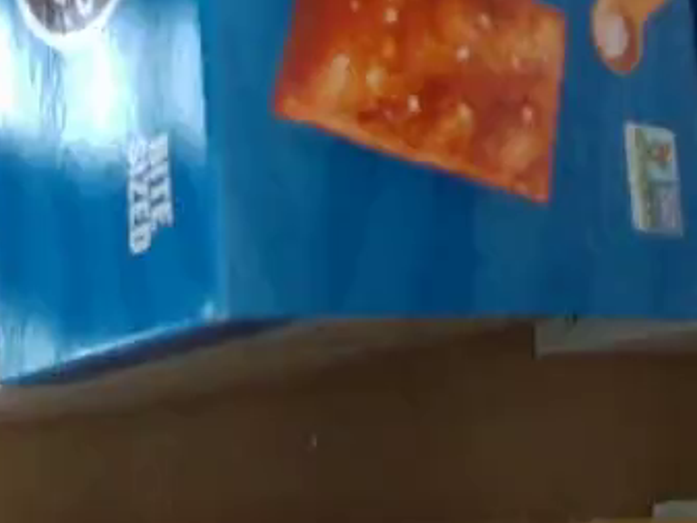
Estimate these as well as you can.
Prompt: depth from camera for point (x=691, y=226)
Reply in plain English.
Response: Roughly 6.2 inches from the viewpoint.

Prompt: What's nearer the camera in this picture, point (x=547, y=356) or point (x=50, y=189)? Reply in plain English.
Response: It's point (x=50, y=189).

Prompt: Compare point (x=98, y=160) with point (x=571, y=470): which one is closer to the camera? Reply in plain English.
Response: Looks like point (x=98, y=160).

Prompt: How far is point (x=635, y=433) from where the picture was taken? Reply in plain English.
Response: Close to 16.9 inches.

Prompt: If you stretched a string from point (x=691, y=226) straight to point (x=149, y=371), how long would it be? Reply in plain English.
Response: roughly 2.9 inches

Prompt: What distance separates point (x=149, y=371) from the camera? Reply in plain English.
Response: It's about 6.9 inches away.

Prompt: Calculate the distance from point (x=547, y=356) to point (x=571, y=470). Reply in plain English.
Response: They're about 1.5 inches apart.

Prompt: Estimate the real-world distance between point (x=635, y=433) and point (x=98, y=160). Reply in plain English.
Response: That's roughly 12.3 inches.

